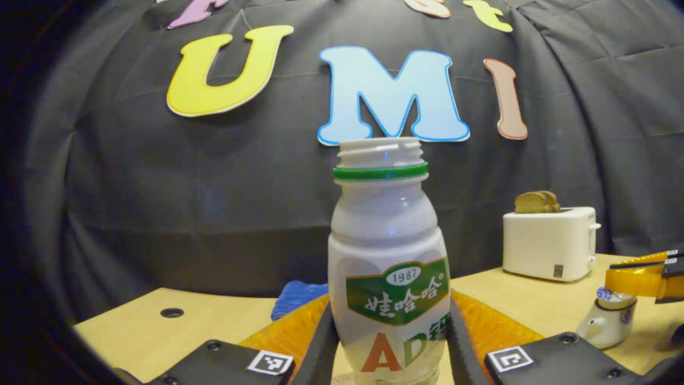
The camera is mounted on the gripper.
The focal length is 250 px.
Need depth of the point at (211, 52) from the camera.
53.6 cm.
Need depth of the point at (233, 31) from the camera.
55.0 cm.
Need depth of the point at (466, 359) from the camera.
6.3 cm.
